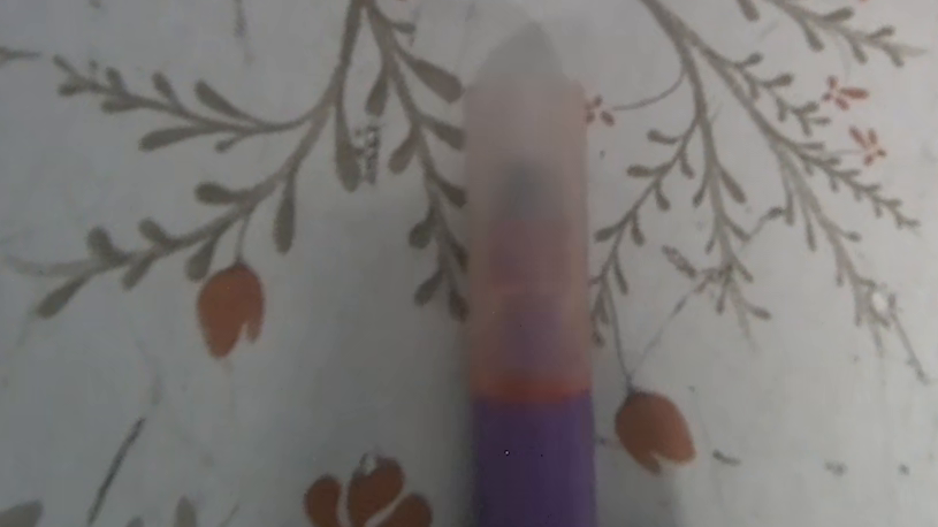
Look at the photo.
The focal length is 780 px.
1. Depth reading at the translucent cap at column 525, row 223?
About 0.10 meters.
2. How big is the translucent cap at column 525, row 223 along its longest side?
About 0.05 meters.
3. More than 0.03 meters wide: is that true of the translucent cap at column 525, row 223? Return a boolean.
False
